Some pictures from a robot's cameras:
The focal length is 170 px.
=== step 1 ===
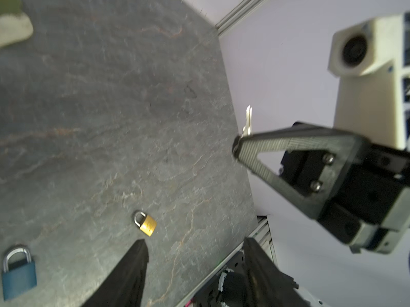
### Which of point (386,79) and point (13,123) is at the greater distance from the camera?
Point (13,123).

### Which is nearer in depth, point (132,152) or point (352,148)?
Point (352,148).

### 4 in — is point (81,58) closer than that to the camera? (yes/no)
No.

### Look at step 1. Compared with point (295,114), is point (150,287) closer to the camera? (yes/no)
Yes.

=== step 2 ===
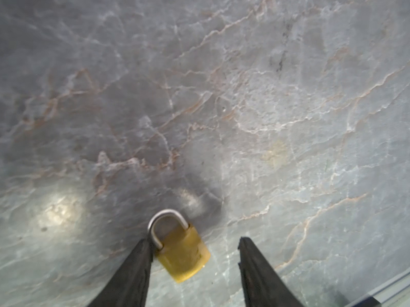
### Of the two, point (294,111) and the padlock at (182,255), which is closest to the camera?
The padlock at (182,255).

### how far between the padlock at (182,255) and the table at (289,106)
4.2 in.

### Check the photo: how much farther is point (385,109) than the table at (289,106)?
1.7 in.

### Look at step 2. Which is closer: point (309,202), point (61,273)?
Point (61,273).

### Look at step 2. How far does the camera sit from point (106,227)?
3.3 in.

